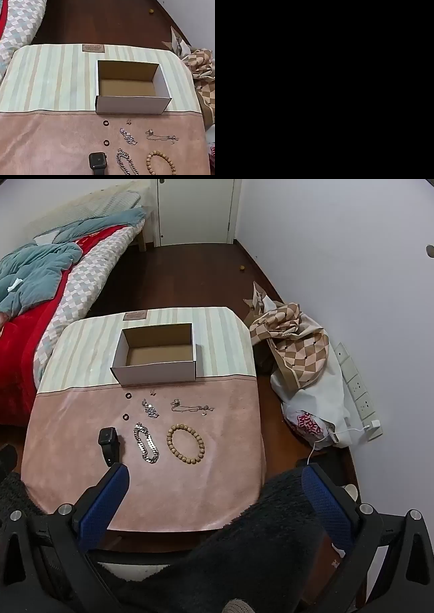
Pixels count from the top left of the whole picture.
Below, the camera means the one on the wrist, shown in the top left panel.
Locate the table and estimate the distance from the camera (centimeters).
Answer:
(32, 74), 53.4 centimeters

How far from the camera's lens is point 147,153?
1.353 feet

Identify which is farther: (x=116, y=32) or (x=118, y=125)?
(x=116, y=32)

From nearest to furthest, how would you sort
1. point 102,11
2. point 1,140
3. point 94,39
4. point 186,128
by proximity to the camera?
1. point 1,140
2. point 186,128
3. point 94,39
4. point 102,11

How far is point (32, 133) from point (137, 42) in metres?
1.236

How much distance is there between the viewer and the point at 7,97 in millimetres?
471

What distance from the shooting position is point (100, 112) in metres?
0.467

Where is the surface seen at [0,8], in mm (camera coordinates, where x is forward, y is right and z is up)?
(698, -462, 387)

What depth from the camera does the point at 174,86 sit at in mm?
563

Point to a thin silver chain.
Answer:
[156,137]

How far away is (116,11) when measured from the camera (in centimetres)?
180.0

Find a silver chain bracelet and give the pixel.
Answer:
(129, 166)

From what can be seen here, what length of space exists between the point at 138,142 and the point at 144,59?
0.300 m

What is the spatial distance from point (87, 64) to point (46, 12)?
1.414 metres

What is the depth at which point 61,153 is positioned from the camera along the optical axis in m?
0.390

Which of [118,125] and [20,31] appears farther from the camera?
[20,31]

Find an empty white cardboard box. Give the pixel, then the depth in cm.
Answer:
[160,100], 44.1 cm

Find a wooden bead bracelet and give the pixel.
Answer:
(161, 163)

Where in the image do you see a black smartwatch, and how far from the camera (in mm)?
(97, 163), 338 mm

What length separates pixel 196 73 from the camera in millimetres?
909

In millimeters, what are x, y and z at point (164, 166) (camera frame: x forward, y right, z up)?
(395, 138, -177)

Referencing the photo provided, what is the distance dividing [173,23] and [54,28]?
1088 mm

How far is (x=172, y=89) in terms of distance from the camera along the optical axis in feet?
1.819
